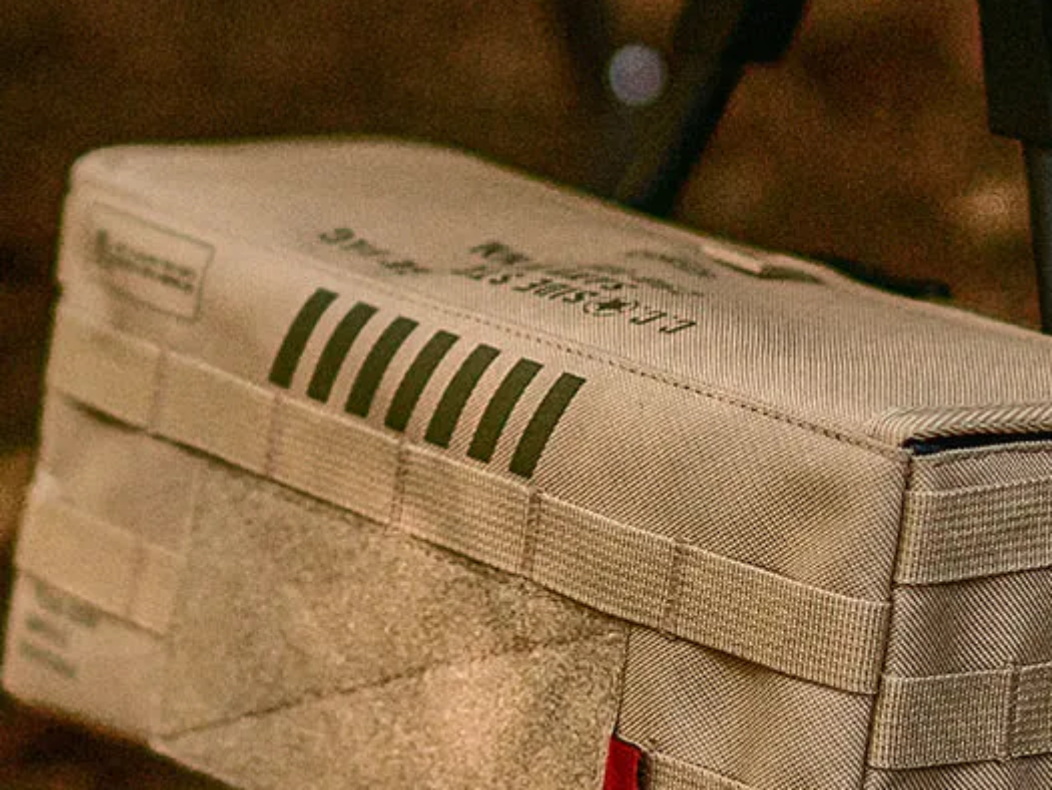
Along the viewing direction, how far away is the molle webbing strap at pixel (x=471, y=510)?
Options: 111.1 cm | 33.2 cm | 203.3 cm | 60.7 cm
111.1 cm

Between the spot at pixel (x=109, y=199) and the spot at pixel (x=860, y=432), what's closest to the camera?
Options: the spot at pixel (x=109, y=199) | the spot at pixel (x=860, y=432)
the spot at pixel (x=860, y=432)

how far away is the tan storage bag at pixel (x=640, y=576) from the camera in this shot
Options: 419.7 cm | 107.7 cm | 212.6 cm | 54.6 cm
107.7 cm

